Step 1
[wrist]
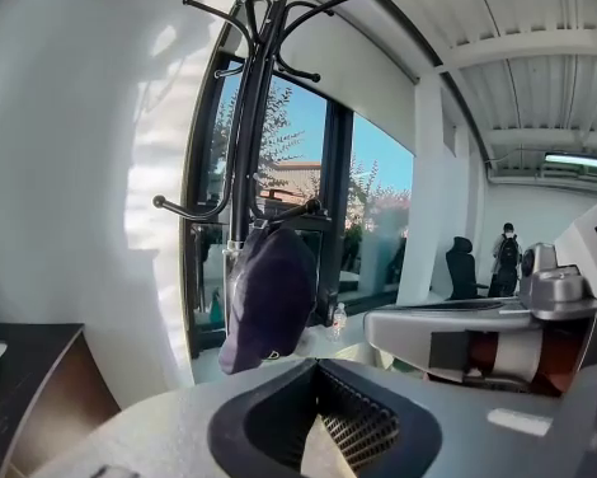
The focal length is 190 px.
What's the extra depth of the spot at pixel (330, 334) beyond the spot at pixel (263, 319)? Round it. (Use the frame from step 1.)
74 cm
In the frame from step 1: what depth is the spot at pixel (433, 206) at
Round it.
133 cm
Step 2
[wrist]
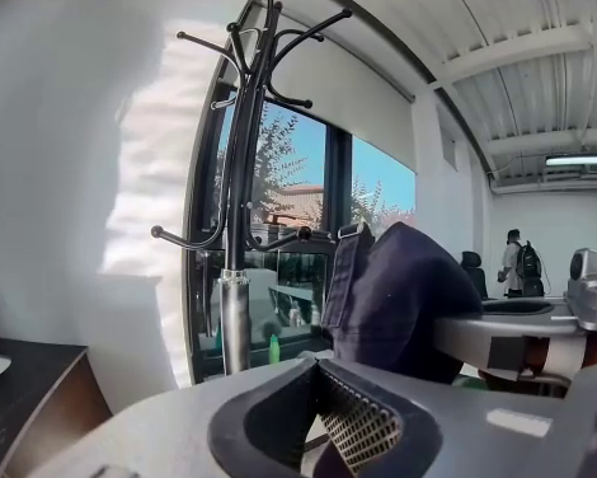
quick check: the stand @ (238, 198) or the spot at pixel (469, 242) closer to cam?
the stand @ (238, 198)
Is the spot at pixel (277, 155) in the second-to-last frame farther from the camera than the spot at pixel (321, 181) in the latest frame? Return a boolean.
false
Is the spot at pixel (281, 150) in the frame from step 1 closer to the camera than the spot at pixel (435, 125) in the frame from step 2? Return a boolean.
true
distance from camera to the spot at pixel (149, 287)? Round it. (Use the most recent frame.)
42 cm
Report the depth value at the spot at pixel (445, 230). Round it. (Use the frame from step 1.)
178 cm
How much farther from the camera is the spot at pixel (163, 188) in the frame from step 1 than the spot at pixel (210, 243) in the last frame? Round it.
14 cm
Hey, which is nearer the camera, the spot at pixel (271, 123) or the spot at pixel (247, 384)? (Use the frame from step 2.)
the spot at pixel (247, 384)
